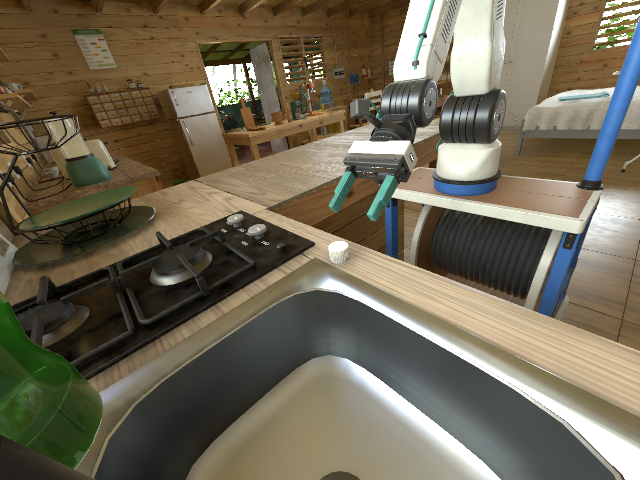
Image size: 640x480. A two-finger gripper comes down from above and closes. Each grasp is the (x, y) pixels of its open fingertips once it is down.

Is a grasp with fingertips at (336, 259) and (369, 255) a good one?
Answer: No

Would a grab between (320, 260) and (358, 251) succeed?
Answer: Yes

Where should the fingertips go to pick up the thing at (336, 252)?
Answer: [[324, 257], [355, 254]]

